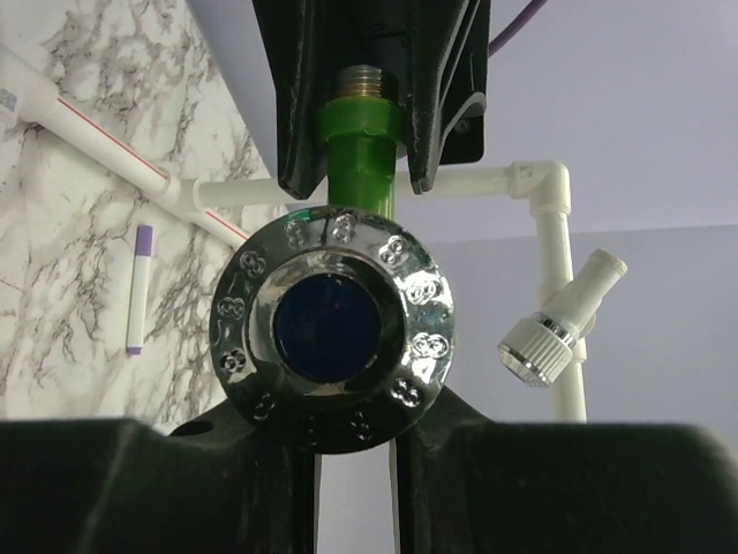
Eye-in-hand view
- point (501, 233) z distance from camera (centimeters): 93.9
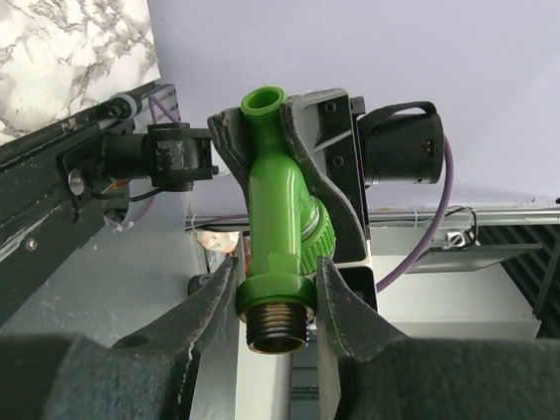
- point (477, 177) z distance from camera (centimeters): 83.9
